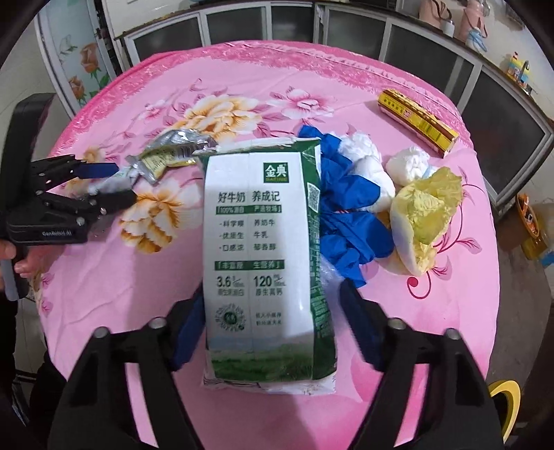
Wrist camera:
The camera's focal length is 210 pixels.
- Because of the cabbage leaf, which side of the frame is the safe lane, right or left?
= left
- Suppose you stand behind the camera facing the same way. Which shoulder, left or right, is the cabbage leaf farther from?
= left
